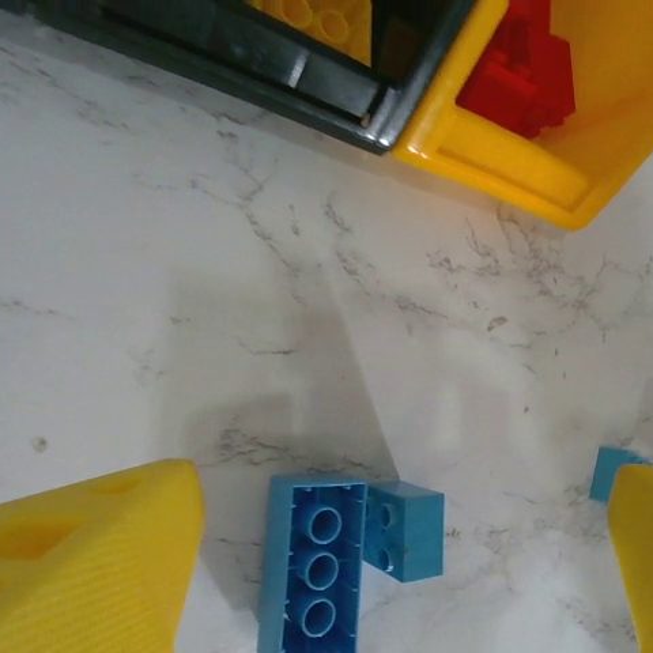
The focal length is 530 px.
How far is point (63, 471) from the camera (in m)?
0.167
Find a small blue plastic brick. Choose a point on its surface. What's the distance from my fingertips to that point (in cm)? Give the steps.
Where the fingertips would meet: at (406, 490), depth ≈ 9.5 cm
Small blue plastic brick: at (316, 513), depth ≈ 19.0 cm
Forward = object depth − fingertip depth = 19.0 − 9.5 = 9.5 cm
Right of the fingertips ≈ -3.1 cm
Down from the fingertips ≈ 3.8 cm
Straight-line distance = √(forward² + right² + down²) = √(9.5² + (-3.1)² + 3.8²) = 10.7 cm
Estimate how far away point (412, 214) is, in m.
0.253
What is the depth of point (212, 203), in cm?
20.0
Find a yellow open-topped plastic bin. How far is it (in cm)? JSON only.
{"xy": [561, 176], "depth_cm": 25.0}
